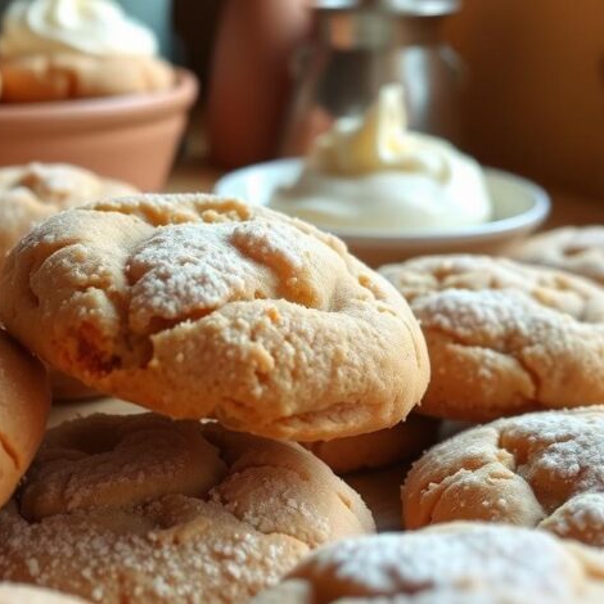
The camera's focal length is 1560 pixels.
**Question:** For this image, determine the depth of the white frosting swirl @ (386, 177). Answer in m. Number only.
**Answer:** 0.453

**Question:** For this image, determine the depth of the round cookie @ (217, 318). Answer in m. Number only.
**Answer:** 0.299

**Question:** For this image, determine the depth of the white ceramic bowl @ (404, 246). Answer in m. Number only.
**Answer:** 0.426

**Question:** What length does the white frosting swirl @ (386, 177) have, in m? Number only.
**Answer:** 0.060

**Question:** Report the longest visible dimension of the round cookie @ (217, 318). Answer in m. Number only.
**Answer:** 0.084

